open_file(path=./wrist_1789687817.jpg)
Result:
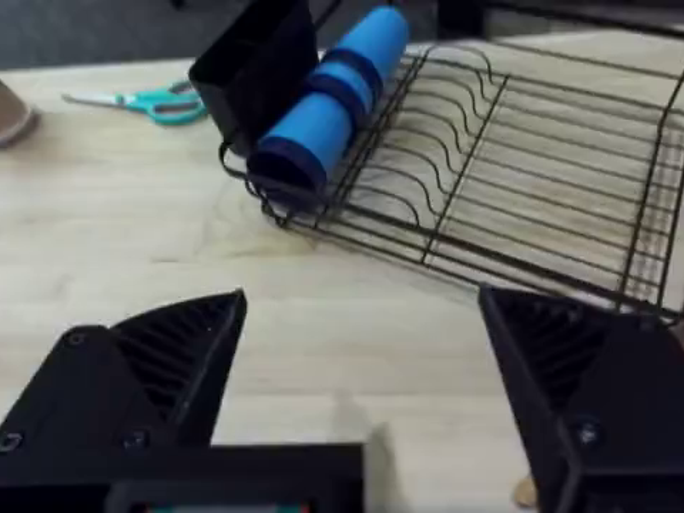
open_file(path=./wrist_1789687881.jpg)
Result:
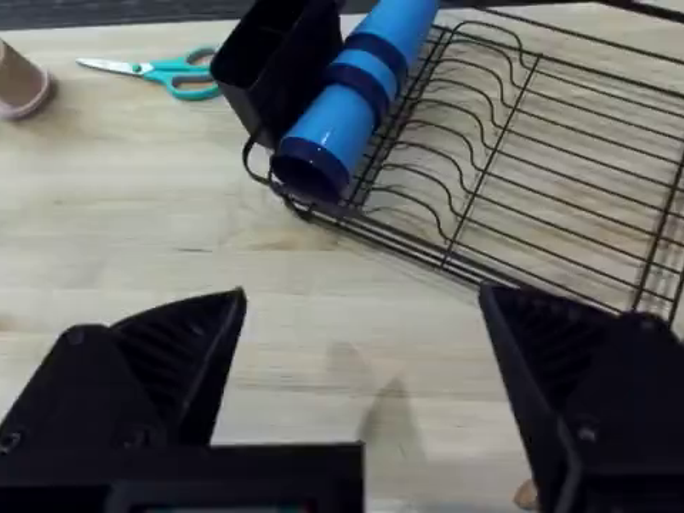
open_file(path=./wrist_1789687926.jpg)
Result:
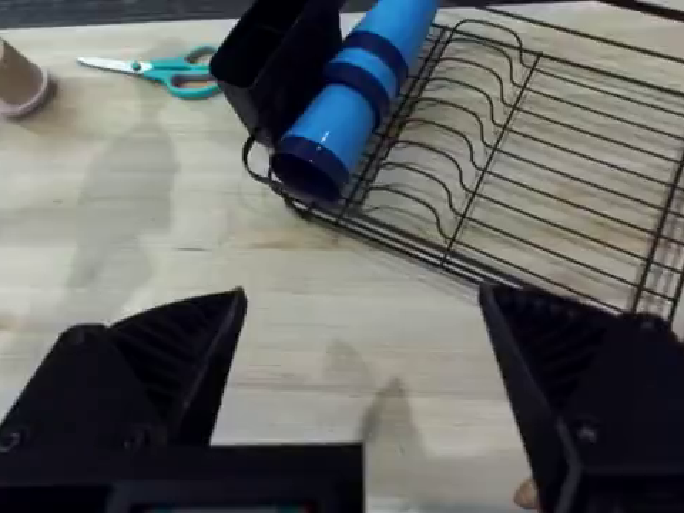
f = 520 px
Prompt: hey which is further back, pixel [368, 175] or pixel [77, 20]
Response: Probably pixel [77, 20].

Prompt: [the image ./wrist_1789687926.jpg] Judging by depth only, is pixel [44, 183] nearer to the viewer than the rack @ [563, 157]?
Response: Nope.

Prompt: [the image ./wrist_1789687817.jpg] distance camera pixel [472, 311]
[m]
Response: 0.45 meters from the camera.

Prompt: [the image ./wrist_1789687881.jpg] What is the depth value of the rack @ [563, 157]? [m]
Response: Maybe 0.52 meters.

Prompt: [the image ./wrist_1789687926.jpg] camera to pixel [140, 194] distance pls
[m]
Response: The depth is 0.57 meters.

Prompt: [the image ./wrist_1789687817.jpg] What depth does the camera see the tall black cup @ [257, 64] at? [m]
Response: Somewhere near 0.48 meters.

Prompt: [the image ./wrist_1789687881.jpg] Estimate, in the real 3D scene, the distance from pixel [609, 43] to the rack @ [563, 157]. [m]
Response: I get 0.13 meters.

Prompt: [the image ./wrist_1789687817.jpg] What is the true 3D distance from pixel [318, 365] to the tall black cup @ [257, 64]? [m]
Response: My estimate is 0.28 meters.

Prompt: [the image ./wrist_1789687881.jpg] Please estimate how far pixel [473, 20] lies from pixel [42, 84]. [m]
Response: Roughly 0.52 meters in a straight line.

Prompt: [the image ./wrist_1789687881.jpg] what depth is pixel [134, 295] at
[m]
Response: Depth: 0.53 meters.

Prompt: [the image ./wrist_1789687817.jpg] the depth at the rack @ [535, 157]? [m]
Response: That's 0.53 meters.

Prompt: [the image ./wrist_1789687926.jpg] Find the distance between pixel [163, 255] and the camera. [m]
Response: I'd estimate 0.54 meters.

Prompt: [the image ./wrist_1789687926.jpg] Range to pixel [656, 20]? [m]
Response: That's 0.56 meters.

